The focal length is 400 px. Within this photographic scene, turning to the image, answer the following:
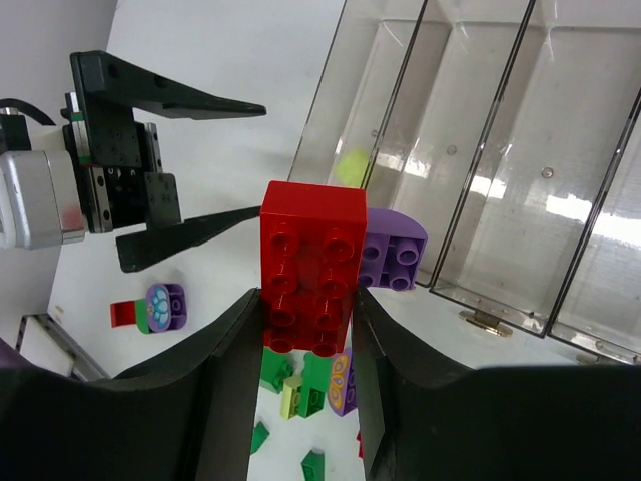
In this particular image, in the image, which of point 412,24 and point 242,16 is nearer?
point 412,24

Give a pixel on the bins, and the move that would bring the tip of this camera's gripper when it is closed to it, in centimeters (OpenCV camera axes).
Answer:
[521, 150], offset (16.5, -9.4, 16.7)

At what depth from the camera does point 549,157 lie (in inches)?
12.02

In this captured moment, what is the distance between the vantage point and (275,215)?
117 millimetres

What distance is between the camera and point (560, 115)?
303 millimetres

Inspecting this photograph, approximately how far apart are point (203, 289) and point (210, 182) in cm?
13.8

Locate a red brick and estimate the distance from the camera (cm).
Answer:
(312, 266), 12.7 cm

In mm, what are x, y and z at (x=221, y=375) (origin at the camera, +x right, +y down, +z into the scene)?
(-21, 28, 82)

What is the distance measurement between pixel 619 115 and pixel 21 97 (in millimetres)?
851

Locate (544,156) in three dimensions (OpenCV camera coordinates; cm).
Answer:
(17.4, -6.8, 30.7)

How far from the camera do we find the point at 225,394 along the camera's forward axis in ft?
0.280

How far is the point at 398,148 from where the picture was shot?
352 millimetres

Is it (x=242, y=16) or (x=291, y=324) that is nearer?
(x=291, y=324)

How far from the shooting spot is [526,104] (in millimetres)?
316

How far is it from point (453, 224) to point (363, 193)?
6.86 inches

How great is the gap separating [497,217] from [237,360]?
0.933 feet

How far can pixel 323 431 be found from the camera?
15.91 inches

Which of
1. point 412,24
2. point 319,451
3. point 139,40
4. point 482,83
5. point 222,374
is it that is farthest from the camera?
point 139,40

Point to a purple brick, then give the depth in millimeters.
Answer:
[396, 256], 152 millimeters

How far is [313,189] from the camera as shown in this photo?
130 millimetres
